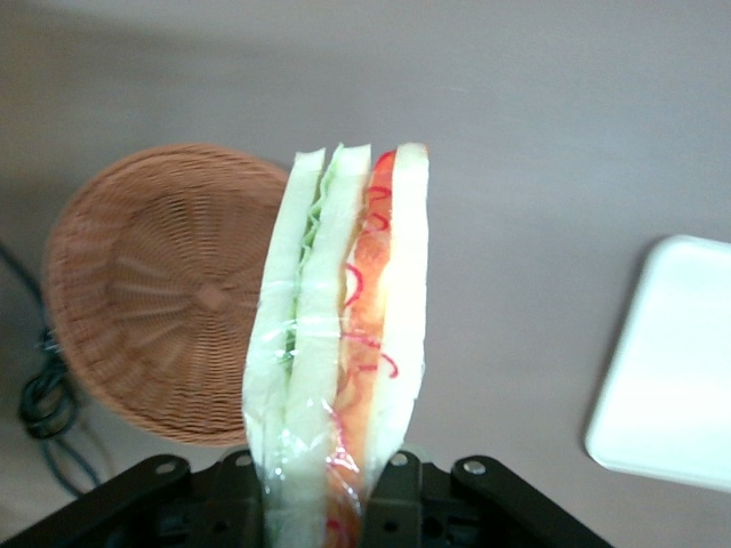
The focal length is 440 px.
nearer of the empty basket seen at 160,297 and the sandwich seen at 343,343:
sandwich
nearer of the spot at 272,437 and the spot at 642,166:
spot at 272,437
nearer of the spot at 79,488 and the spot at 540,187:
spot at 540,187
nearer of the spot at 95,337 and the spot at 50,488:
spot at 95,337
